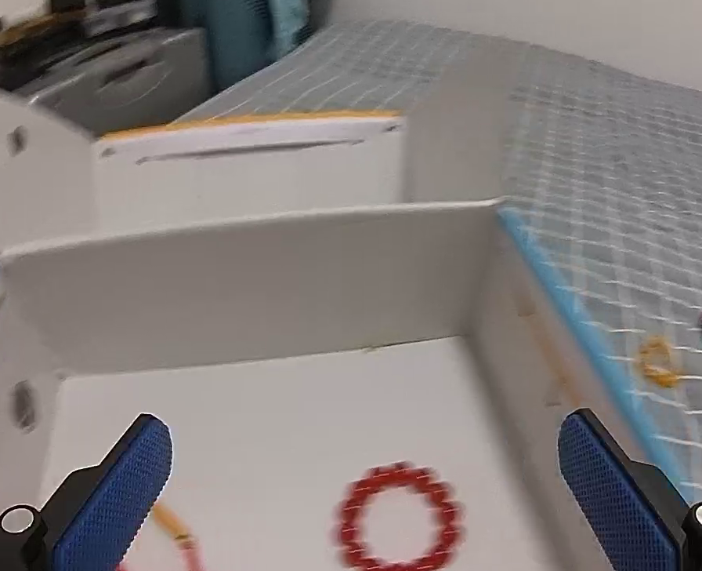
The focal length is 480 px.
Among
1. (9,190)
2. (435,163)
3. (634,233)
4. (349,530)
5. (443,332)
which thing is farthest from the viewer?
(634,233)

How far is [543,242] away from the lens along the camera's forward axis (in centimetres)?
48.7

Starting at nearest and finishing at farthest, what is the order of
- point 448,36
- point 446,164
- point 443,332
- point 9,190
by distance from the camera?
point 9,190
point 443,332
point 446,164
point 448,36

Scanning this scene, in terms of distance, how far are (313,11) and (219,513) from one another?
134.0cm

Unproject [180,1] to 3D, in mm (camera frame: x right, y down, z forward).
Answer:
(-360, -594, 840)

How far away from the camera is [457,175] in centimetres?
37.7

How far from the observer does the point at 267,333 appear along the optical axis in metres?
0.329

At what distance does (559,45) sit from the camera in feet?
3.435

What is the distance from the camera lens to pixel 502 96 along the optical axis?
0.950 ft

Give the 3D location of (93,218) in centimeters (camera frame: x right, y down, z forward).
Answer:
(-26.7, -7.0, 44.7)

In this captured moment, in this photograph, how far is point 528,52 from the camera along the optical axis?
1022 millimetres

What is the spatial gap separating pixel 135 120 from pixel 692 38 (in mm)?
1292

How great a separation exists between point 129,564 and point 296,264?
0.210m

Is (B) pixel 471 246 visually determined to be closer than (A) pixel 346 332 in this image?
Yes

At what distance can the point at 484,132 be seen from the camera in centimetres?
31.7

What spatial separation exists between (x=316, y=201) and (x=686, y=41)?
110.3 centimetres

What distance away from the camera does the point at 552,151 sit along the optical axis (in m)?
0.704

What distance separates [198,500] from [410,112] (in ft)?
1.380

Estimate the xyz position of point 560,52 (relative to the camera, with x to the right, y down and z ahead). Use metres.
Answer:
(0.526, -0.590, 1.037)

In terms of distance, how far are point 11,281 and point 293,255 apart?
19.0 centimetres

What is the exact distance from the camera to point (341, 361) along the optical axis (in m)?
0.347

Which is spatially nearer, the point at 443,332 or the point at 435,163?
the point at 443,332
